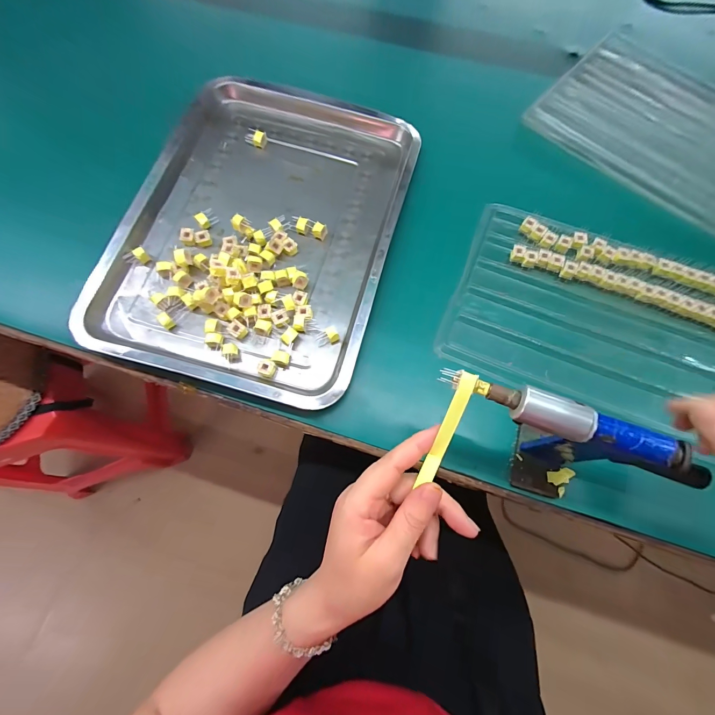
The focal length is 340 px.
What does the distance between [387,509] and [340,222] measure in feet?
1.05

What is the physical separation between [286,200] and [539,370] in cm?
35.1

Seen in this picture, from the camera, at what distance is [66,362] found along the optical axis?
65.0 cm

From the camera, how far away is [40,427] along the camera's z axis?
0.62 meters

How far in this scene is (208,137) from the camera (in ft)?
1.40

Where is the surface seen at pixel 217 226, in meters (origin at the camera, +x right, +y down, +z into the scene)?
(-0.164, -0.154, 0.399)

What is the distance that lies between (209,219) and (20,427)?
1.852 ft

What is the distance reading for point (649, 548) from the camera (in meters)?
0.88

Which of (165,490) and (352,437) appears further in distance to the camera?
(165,490)

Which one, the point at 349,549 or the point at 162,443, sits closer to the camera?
the point at 349,549

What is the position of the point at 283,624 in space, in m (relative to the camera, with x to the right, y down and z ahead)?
(-0.053, 0.190, 0.242)

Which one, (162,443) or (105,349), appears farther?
(162,443)

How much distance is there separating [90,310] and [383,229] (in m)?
0.32

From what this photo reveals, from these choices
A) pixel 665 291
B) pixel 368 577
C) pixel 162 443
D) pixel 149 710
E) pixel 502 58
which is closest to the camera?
pixel 368 577

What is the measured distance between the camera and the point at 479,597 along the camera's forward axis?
434 millimetres

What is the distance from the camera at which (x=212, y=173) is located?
41.8 cm

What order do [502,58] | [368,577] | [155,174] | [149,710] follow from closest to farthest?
[368,577]
[149,710]
[155,174]
[502,58]

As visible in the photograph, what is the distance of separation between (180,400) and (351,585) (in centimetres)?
87.6

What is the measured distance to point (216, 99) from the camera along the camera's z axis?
435 mm

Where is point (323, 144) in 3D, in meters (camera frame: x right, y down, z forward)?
(-0.045, -0.279, 0.444)

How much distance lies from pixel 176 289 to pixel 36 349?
0.48m

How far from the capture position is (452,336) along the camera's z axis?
35.7cm

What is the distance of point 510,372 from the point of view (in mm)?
352
